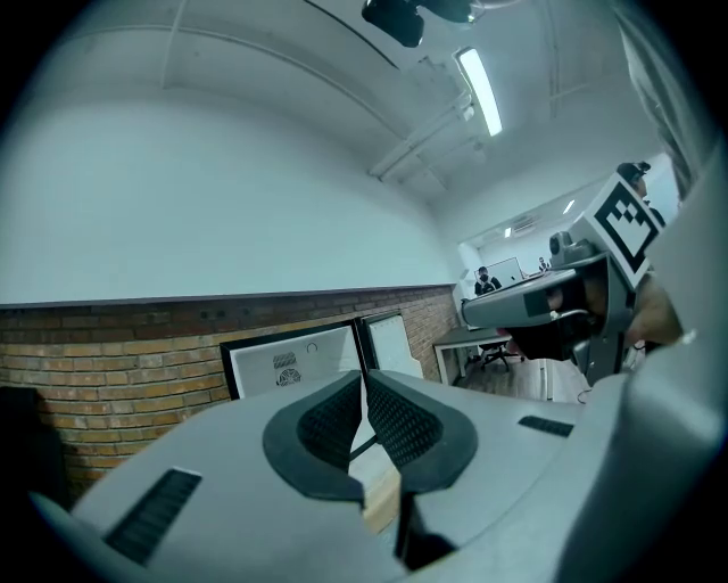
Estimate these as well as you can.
Which is the closer of the two, the point at column 237, row 233 or the point at column 428, row 177?
the point at column 237, row 233
Could you estimate how far the fridge at column 299, row 362 is from the camera?
0.63m
Say the depth of the point at column 353, row 253.
1.16m
What's the range from the camera to the point at column 440, row 199?
2.80m
The point at column 334, row 279 or the point at column 479, row 228, farther from camera?
the point at column 479, row 228
Guess how far the point at column 389, row 222 is from the lens.
1.67m
What's the straight distance from the point at column 428, row 177 over to the fridge at column 299, row 362?
2.95m
What is the direct line distance between the point at column 479, row 228 and the point at column 353, row 253?
2.48m
